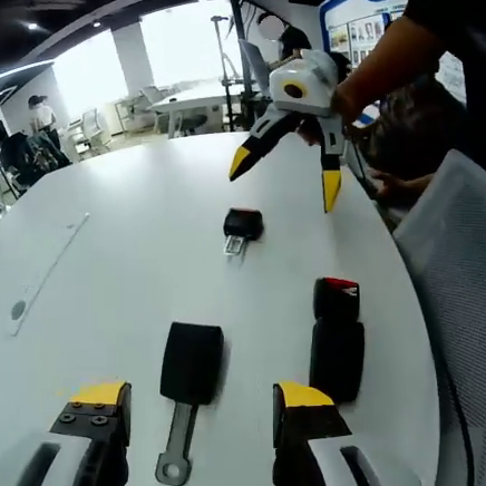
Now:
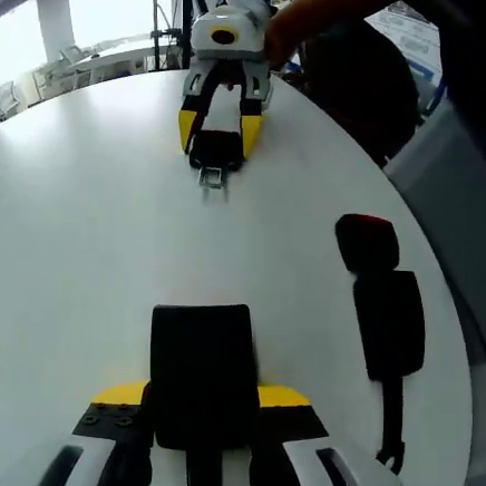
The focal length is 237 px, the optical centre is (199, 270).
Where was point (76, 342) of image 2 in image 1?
[132, 331]
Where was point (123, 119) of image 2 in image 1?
[189, 186]
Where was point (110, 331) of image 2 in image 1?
[154, 328]
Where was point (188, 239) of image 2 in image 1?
[211, 284]
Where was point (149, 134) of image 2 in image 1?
[205, 203]
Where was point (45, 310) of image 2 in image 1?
[118, 310]
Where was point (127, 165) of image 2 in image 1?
[186, 227]
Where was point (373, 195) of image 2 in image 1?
[369, 259]
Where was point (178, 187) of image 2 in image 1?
[214, 249]
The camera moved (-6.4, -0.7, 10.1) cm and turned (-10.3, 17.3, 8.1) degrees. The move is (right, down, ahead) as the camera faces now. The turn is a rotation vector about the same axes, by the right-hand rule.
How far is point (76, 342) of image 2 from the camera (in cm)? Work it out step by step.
In image 1: (132, 331)
Lens distortion: too large to triangulate
Depth ≈ 13.8 cm
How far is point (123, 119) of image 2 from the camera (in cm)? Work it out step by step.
In image 1: (189, 186)
Lens distortion: too large to triangulate
Depth ≈ 29.0 cm
